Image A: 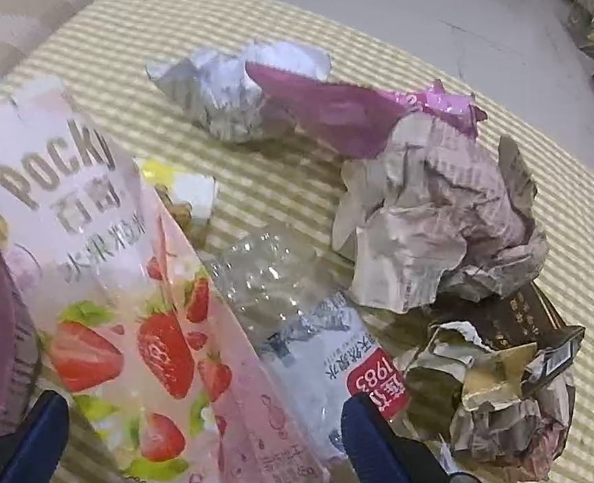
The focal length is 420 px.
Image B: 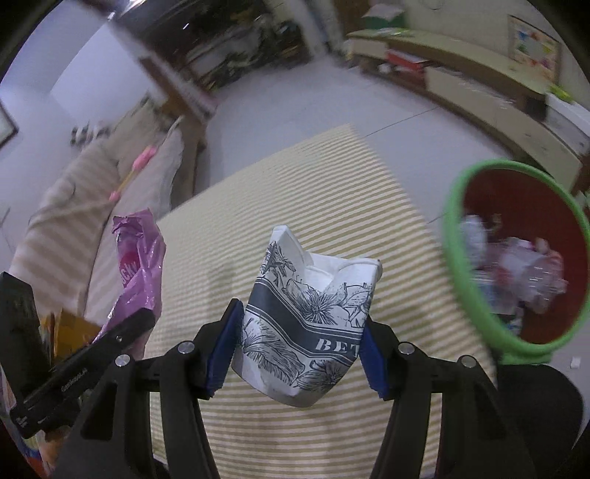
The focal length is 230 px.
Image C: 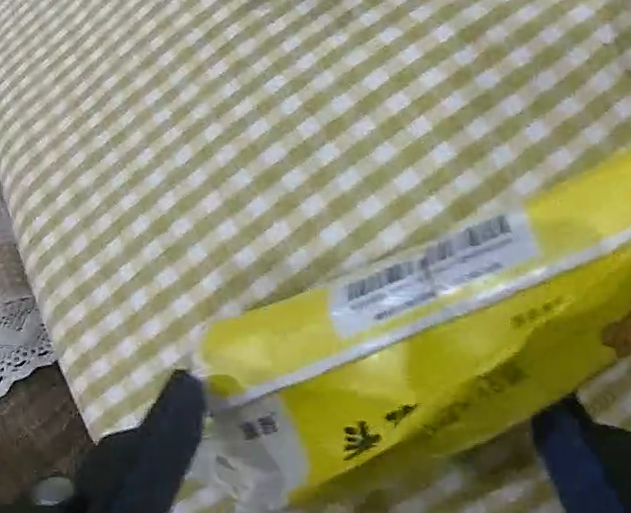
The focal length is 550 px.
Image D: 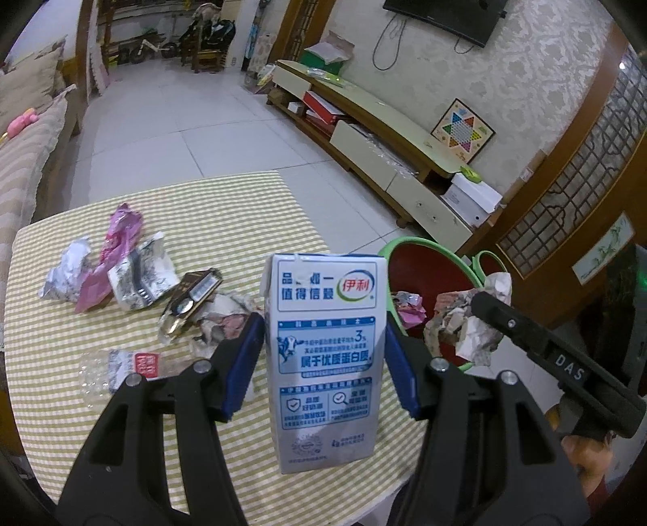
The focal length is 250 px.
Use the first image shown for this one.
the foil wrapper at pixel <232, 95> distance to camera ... 19.3 cm
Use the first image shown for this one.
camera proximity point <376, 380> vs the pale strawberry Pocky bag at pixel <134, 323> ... The pale strawberry Pocky bag at pixel <134, 323>
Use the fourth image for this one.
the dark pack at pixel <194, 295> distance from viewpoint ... 20.2 cm
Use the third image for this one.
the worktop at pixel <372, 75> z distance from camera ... 14.2 cm
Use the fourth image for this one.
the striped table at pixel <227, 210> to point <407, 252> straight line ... 30.3 cm
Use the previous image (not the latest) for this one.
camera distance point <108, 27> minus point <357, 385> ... 8.6 cm
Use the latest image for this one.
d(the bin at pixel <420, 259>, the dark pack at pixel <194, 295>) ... 38.3 cm
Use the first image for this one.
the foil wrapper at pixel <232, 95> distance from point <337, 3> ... 117.8 cm
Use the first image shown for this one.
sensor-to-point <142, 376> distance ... 8.7 cm
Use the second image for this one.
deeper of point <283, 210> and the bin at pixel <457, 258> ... Point <283, 210>
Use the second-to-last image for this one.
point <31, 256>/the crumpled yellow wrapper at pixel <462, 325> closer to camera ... The crumpled yellow wrapper at pixel <462, 325>
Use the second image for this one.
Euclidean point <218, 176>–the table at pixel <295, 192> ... 120.5 cm
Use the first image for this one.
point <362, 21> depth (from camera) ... 112.6 cm
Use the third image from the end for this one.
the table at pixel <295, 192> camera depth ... 33.9 cm
